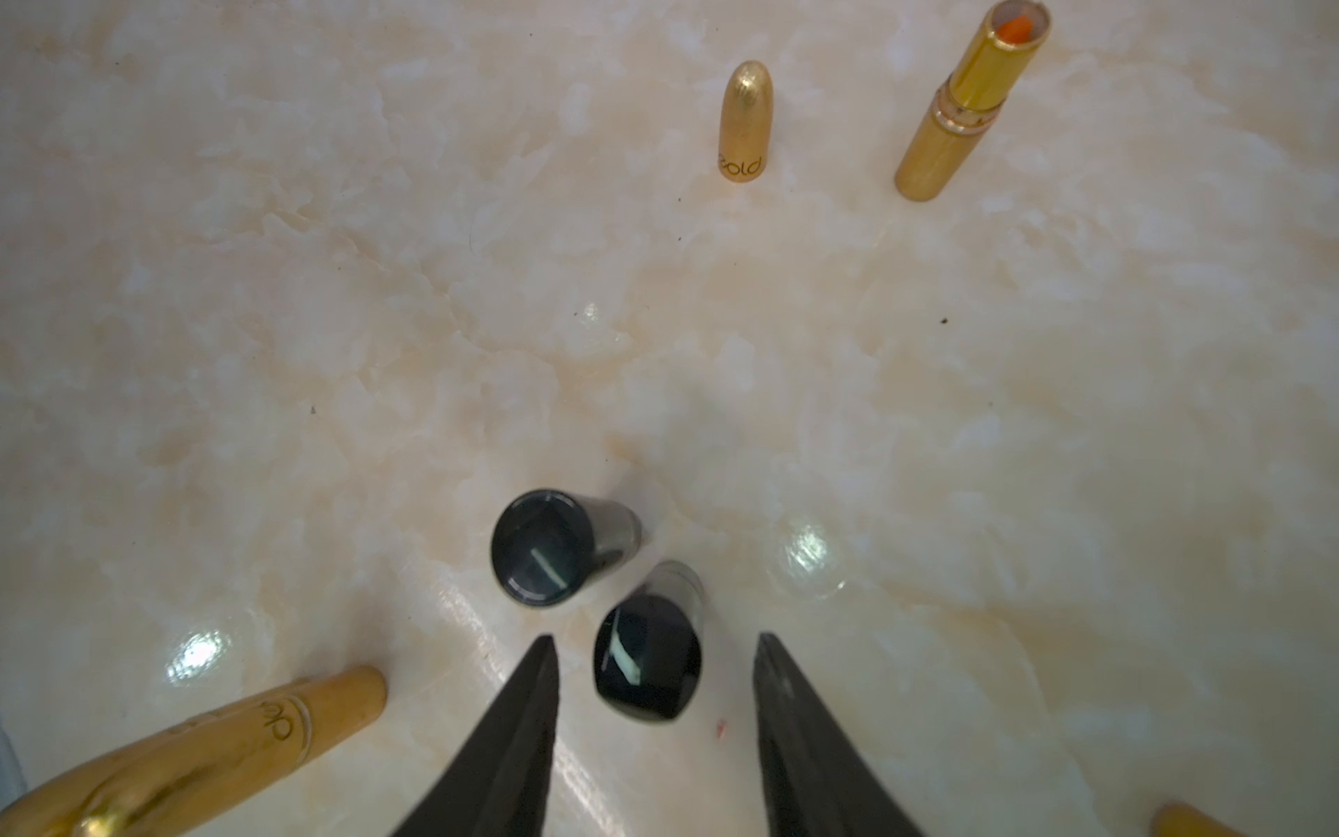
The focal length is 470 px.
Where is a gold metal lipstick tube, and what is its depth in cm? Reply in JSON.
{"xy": [1015, 27], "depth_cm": 12.3}
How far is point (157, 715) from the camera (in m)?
0.163
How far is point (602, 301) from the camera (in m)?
0.180
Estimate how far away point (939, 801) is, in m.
0.133
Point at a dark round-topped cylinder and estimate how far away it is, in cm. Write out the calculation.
Location: (565, 536)
Edges: (529, 491), (587, 580)
Apparent span = √((587 − 529)² + (580 − 491)²) = 106 px
Physical span ≈ 1.8 cm
Depth = focal length × physical span ÷ apparent span = 470 × 1.8 ÷ 106 = 8.0 cm
